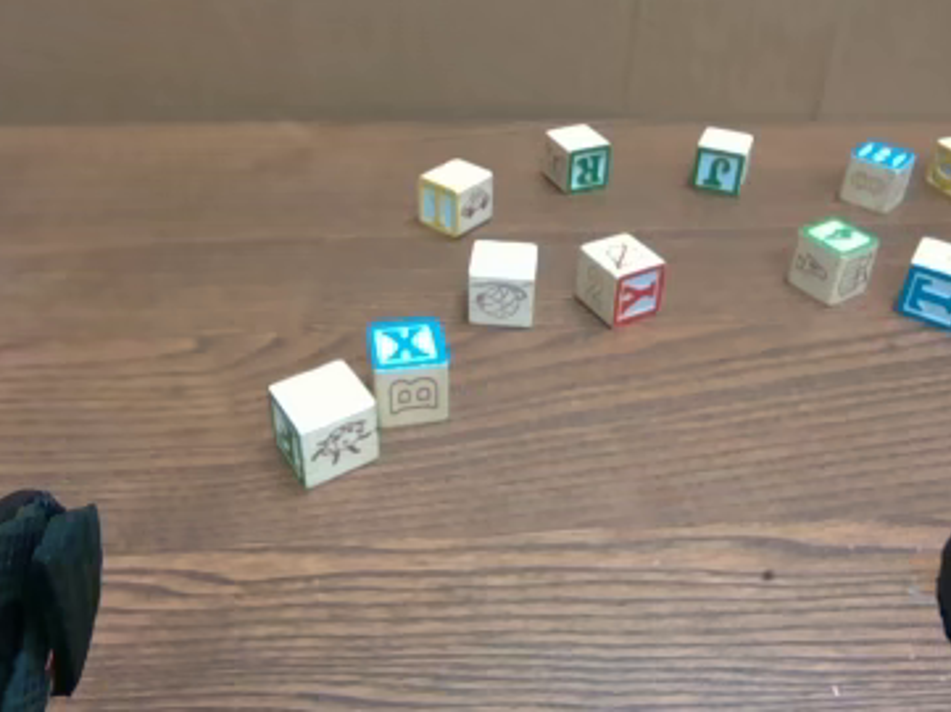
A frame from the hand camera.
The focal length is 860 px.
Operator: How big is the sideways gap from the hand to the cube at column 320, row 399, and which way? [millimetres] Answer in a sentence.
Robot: Centering the tool tip on the cube at column 320, row 399 calls for a sideways translation of 62 millimetres left.
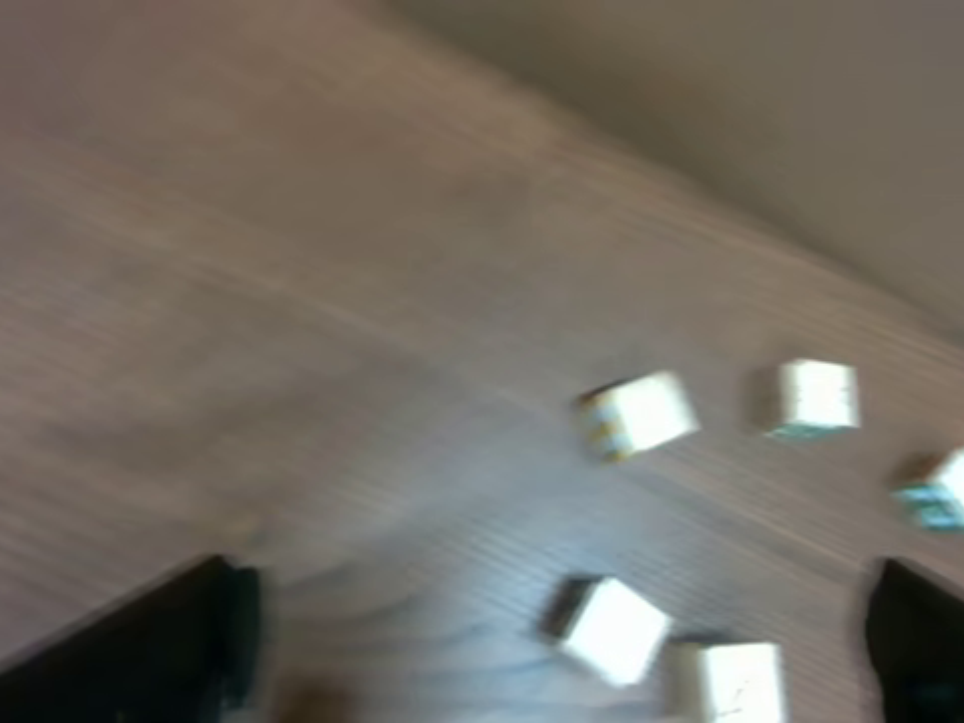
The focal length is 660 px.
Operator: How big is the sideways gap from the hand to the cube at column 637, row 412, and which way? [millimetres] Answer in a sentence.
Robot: Centering the tool tip on the cube at column 637, row 412 calls for a sideways translation of 43 millimetres right.
